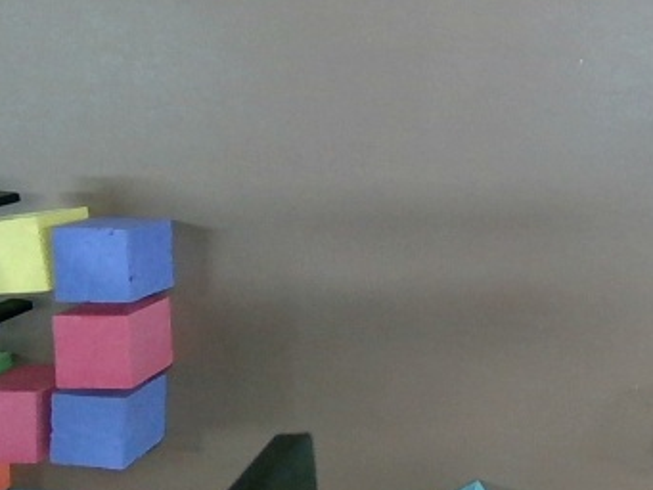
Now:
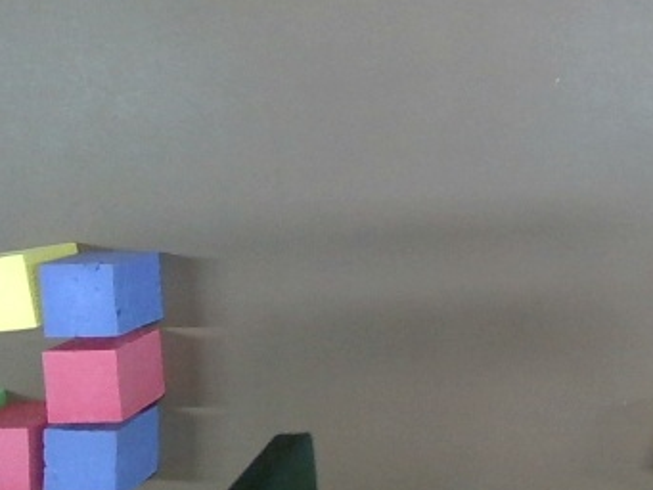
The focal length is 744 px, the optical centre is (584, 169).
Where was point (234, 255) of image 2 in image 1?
[248, 225]
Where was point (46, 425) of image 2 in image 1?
[55, 390]
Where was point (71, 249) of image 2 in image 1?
[83, 214]
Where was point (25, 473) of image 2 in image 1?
[32, 437]
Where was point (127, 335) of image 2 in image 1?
[138, 302]
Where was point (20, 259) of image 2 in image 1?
[32, 221]
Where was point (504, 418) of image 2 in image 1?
[514, 398]
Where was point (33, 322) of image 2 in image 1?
[44, 285]
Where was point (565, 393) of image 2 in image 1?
[577, 375]
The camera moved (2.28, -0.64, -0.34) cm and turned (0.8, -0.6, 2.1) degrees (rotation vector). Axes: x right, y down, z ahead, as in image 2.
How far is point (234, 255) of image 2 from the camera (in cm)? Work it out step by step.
In image 1: (248, 225)
Lens distortion: small
With the camera's turn undone = (248, 225) rotated by (-0.8, 0.6, -2.1) degrees = (259, 247)
Parallax in x = 259 - 234 = 25 px
Pixels from centre = 259 - 584 = -325 px
Depth = (focal length * move right - pixels from centre * move ahead) / parallax = (744 * 2.28 - (-325) * (-0.34)) / 25 = (1696.32 - 110.5) / 25 = 1585.82 / 25 = 63.4 cm
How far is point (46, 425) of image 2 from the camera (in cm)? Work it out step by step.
In image 1: (55, 390)
Lens distortion: too large to triangulate
Estimated depth: about 60.6 cm
